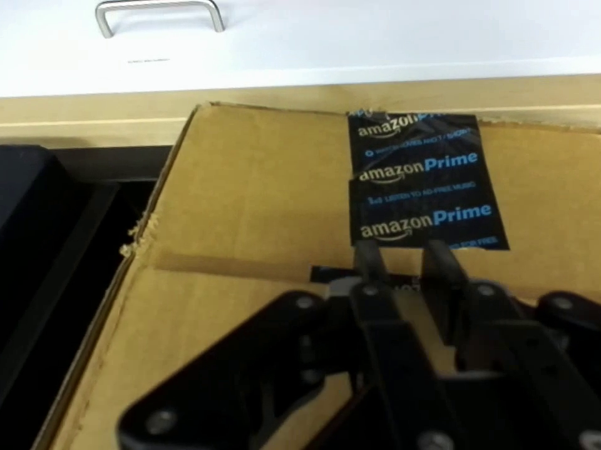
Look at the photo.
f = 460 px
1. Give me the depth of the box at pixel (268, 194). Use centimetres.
~22.2cm
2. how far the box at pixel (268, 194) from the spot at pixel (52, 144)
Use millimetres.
~221mm
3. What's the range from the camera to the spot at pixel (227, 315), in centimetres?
~17.5cm
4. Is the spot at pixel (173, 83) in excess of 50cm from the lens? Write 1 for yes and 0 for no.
0
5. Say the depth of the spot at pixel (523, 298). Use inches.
~7.1in
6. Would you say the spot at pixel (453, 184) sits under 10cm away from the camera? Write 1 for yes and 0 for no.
0
